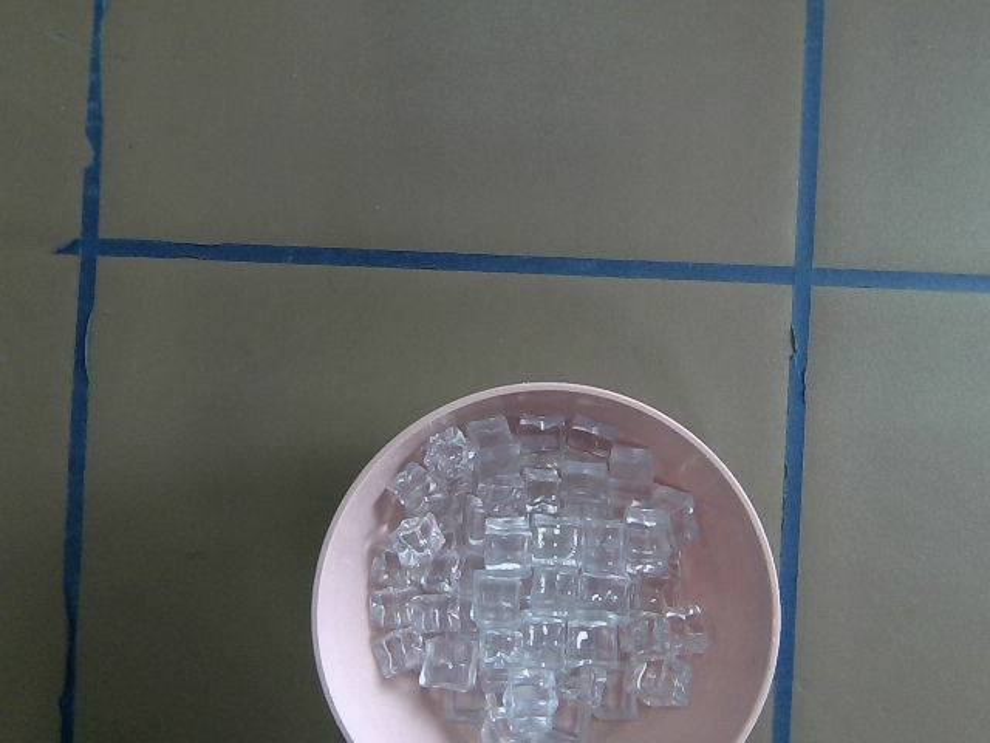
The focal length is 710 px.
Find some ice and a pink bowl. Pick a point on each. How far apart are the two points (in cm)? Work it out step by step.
Ice: at (449, 657), depth ~ 35.1 cm
Pink bowl: at (730, 576), depth ~ 33.6 cm
Difference in the image plane ~ 14.0 cm
Depth difference = 35.1 - 33.6 = 1.5 cm
Total distance = sqrt(difference in the image plane**2 + depth difference**2) = sqrt(14.0**2 + 1.5**2) = 14.1 cm
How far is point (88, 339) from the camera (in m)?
0.406
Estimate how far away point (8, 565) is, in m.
0.408
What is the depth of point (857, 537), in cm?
40.3
